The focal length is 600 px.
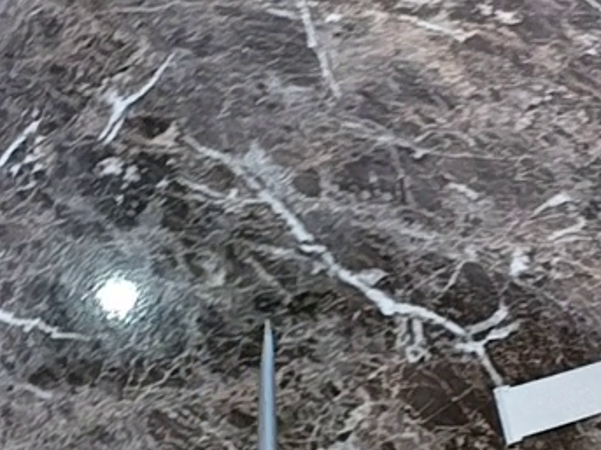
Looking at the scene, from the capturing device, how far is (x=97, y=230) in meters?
0.311

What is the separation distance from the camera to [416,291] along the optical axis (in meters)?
0.285

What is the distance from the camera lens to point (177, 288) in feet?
0.966

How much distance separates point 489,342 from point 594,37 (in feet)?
0.704

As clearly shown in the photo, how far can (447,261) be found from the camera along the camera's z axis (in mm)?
290

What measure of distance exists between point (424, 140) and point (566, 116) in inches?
3.45

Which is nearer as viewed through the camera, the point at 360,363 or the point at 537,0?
the point at 360,363

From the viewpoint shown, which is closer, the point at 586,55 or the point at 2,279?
the point at 2,279

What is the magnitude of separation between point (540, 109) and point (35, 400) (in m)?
0.316

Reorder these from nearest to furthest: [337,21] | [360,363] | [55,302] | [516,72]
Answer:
[360,363], [55,302], [516,72], [337,21]

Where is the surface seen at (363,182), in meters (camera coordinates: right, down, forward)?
(0.033, -0.022, 0.311)

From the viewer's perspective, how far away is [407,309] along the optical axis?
28.2 centimetres

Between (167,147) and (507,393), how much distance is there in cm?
21.9

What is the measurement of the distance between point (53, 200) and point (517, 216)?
0.828ft

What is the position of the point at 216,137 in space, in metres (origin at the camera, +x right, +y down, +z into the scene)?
(-0.046, -0.049, 0.328)

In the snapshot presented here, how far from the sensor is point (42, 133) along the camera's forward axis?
0.341m

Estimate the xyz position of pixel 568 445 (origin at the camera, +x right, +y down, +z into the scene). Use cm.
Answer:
(12.8, 10.0, 25.0)

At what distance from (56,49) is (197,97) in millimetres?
113

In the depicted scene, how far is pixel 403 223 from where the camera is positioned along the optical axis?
30.0 centimetres

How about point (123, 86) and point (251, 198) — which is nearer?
point (251, 198)

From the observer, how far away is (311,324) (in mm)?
282

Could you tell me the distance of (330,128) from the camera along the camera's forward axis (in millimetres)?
325

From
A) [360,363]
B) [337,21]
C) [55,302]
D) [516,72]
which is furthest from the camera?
[337,21]
